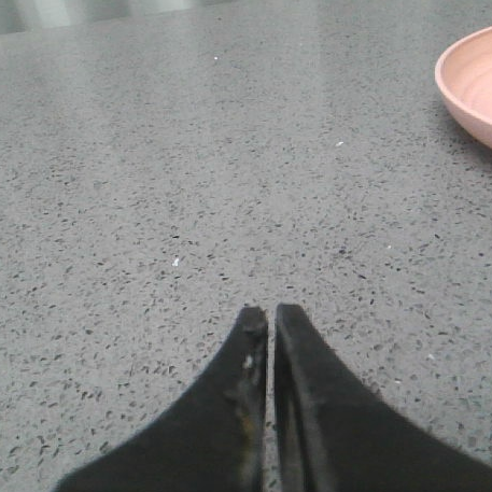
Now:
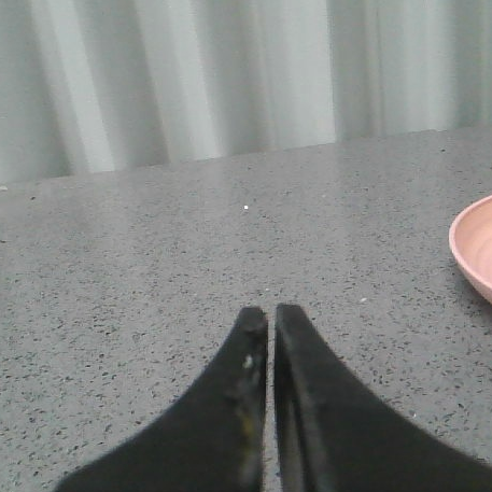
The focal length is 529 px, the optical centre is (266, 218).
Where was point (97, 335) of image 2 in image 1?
[56, 185]
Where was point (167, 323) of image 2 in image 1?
[131, 172]
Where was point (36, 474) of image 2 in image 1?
out of view
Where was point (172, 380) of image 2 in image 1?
[137, 224]
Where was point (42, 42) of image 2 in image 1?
out of view
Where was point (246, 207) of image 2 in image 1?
[215, 57]
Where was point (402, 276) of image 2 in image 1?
[382, 119]
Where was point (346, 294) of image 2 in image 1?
[321, 139]
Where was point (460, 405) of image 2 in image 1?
[437, 236]
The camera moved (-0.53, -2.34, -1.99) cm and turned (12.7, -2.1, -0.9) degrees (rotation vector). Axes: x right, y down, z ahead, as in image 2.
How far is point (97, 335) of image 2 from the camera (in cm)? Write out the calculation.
Match in image 1: (56, 185)
Lens distortion: small
With the camera's turn undone = (56, 185) rotated by (-12.7, 2.1, 0.9) degrees = (76, 300)
Shift in y = 300 - 335 = -35 px
Pixels from centre = 300 - 218 = 82 px
Depth = (focal length × move down - pixels from centre × move ahead) / shift = (529 × (-2.34) - 82 × (-1.99)) / (-35) = (-1237.86 - (-163.18)) / (-35) = -1074.68 / (-35) = 30.7 cm
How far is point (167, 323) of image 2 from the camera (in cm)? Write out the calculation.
Match in image 1: (131, 172)
Lens distortion: small
With the camera's turn undone = (131, 172) rotated by (-12.7, 2.1, 0.9) degrees = (151, 288)
Shift in y = 288 - 323 = -35 px
Pixels from centre = 288 - 218 = 70 px
Depth = (focal length × move down - pixels from centre × move ahead) / shift = (529 × (-2.34) - 70 × (-1.99)) / (-35) = (-1237.86 - (-139.3)) / (-35) = -1098.56 / (-35) = 31.4 cm
